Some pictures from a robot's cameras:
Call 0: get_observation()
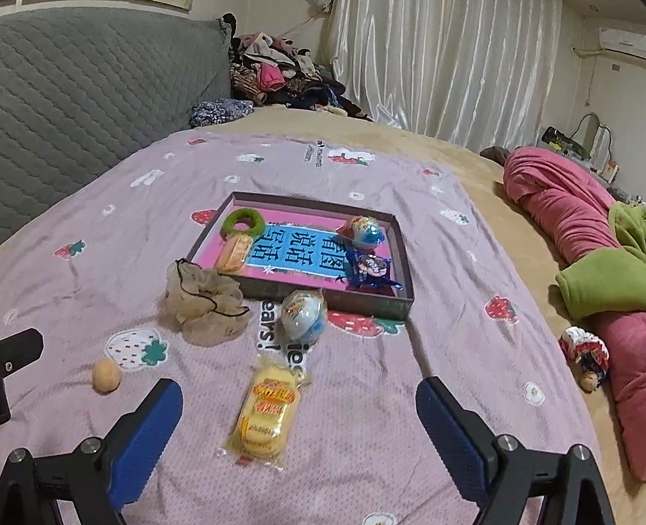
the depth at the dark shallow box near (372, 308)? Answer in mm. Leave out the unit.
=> 375
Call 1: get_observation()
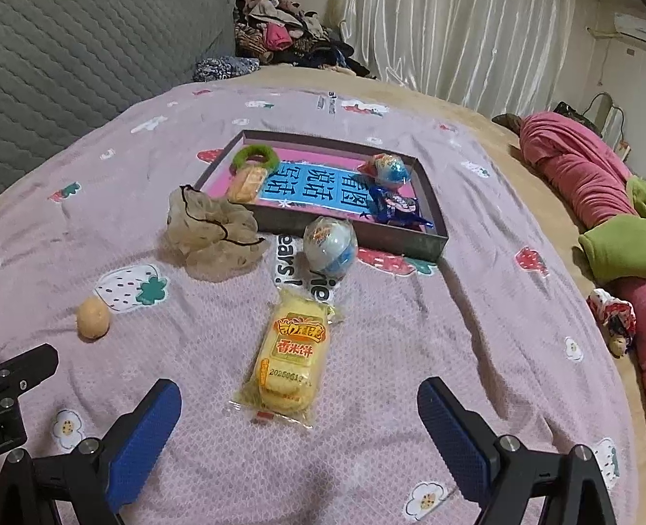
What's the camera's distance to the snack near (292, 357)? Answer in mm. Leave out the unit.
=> 182
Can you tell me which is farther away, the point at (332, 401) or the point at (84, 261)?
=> point at (84, 261)
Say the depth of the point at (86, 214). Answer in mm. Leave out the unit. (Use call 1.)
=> 298
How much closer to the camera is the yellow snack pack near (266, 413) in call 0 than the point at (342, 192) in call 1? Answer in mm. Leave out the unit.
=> 195
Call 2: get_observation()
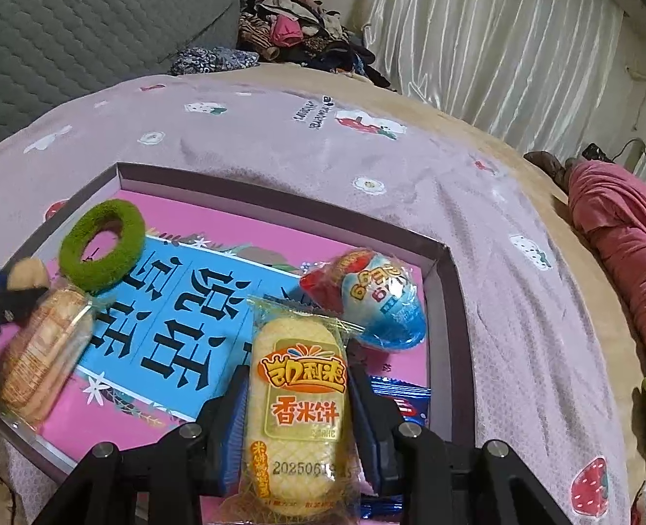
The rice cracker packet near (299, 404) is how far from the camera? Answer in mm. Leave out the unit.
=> 94
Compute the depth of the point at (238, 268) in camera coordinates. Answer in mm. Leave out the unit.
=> 200
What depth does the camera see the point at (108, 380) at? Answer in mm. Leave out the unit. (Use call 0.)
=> 221
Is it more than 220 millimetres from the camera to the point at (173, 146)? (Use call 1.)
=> Yep.
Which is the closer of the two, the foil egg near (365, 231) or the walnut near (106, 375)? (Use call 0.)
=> walnut
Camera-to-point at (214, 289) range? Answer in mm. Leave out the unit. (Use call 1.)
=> 253
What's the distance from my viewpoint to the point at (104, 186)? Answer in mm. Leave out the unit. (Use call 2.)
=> 212
